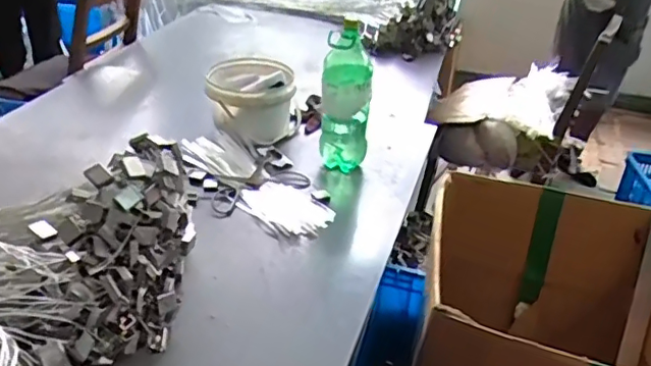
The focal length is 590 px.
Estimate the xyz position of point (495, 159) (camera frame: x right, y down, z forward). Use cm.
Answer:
(52.6, -7.2, 181.8)

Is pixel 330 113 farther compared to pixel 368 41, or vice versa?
pixel 368 41

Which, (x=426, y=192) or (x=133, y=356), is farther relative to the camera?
(x=426, y=192)

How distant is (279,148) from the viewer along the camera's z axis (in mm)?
1371

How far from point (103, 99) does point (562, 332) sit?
4.876 ft

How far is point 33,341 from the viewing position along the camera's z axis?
2.206 feet

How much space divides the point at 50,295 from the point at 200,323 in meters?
0.22

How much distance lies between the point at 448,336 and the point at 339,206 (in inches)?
15.68

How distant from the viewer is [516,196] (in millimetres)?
1255

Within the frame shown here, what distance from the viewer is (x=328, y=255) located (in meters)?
1.06

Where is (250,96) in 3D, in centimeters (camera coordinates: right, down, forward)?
(-16.8, -19.3, 130.9)

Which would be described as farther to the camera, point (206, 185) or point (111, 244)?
point (206, 185)

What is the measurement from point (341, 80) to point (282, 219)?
12.49 inches

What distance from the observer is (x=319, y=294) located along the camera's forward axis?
3.080 feet

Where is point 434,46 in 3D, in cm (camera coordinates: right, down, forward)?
(42.4, -53.1, 228.9)

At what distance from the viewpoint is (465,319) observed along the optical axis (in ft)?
2.87

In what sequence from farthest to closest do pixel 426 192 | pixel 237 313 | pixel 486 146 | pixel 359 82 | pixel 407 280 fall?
pixel 426 192 > pixel 486 146 > pixel 407 280 > pixel 359 82 > pixel 237 313

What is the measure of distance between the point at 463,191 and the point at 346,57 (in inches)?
14.95

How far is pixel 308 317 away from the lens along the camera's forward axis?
2.927ft

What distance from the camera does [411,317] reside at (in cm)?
153.5

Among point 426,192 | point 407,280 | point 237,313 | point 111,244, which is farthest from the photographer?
point 426,192

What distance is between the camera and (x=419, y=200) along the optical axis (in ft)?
6.80

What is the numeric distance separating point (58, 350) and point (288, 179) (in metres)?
0.66
